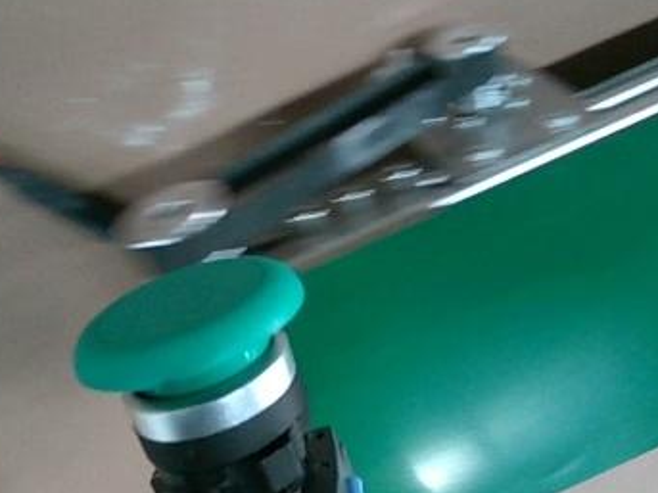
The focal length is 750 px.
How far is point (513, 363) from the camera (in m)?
0.251
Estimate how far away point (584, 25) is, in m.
0.267
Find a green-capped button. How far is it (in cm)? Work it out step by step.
Position in the image: (192, 328)
Opposite edges: (78, 372), (302, 288)
Apparent span = sqrt((302 - 78)^2 + (372 - 288)^2) = 239 px
True span ≈ 3.8 cm
Distance from the camera = focal length * true span / apparent span = 750 * 3.8 / 239 = 11.9 cm
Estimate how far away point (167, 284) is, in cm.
13.4
